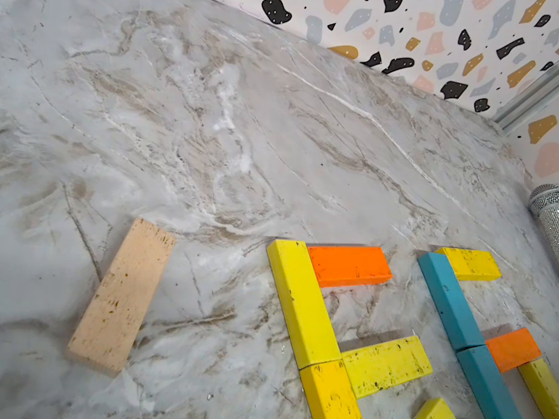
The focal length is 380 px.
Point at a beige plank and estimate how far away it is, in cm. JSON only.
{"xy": [122, 295], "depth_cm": 21.0}
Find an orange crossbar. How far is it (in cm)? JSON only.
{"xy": [513, 349], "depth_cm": 36.4}
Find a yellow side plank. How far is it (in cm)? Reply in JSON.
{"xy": [557, 410], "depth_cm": 35.0}
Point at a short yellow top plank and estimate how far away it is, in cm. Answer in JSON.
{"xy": [470, 263], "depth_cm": 40.3}
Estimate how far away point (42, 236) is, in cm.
22.0
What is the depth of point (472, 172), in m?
0.562
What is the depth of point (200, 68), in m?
0.370
